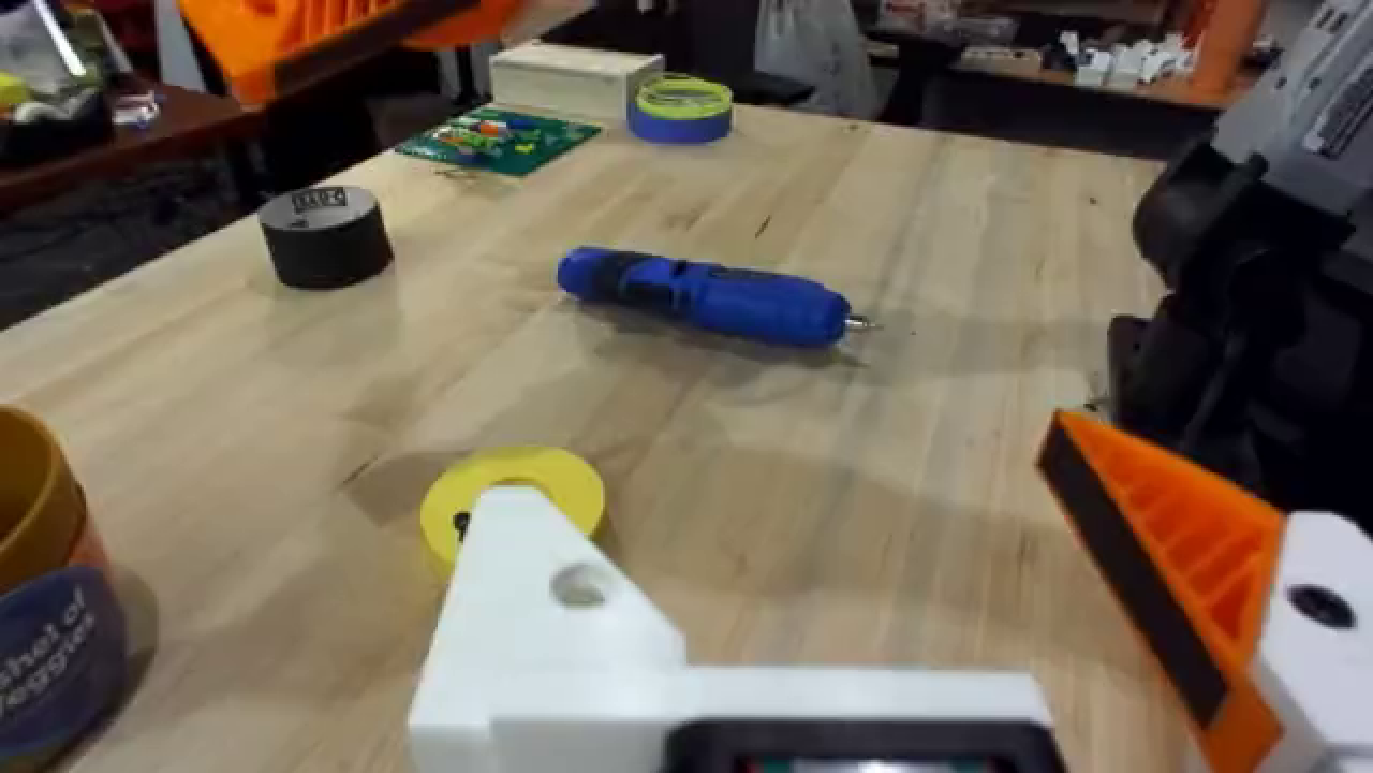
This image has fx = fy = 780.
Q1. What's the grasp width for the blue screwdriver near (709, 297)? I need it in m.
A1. 0.045 meters.

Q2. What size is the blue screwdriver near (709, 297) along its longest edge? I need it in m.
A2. 0.225 meters.

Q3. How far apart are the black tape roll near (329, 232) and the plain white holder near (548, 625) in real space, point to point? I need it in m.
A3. 0.530 meters.

